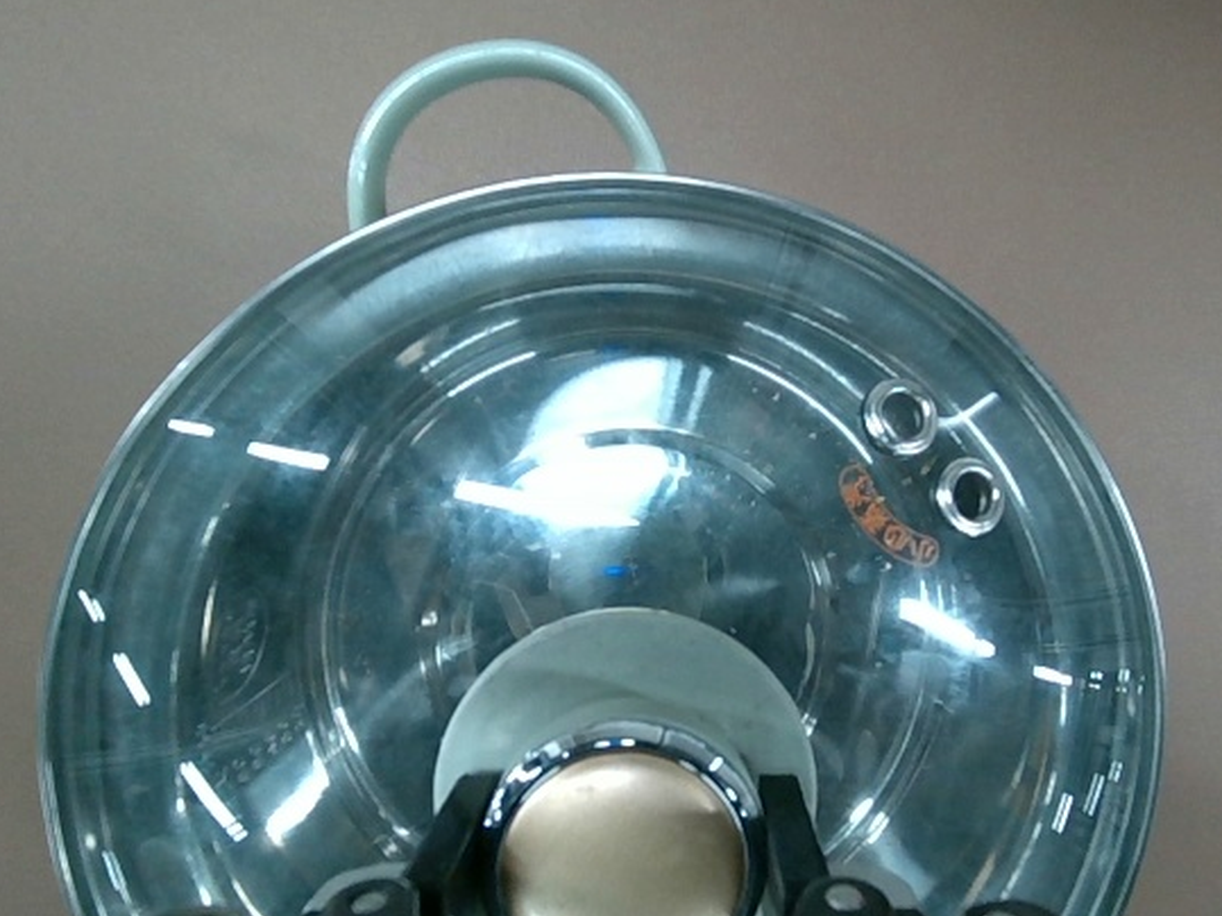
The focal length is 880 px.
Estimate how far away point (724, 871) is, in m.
0.14
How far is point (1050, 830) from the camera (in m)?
0.20
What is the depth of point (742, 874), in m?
0.14
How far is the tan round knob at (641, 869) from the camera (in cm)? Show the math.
Real span ≈ 3.8 cm
Edge pixels: (499, 869), (744, 869)
Span in pixels = 744 − 499 = 245 px
Depth = focal length × real span ÷ span in pixels = 880 × 3.8 ÷ 245 = 13.6 cm
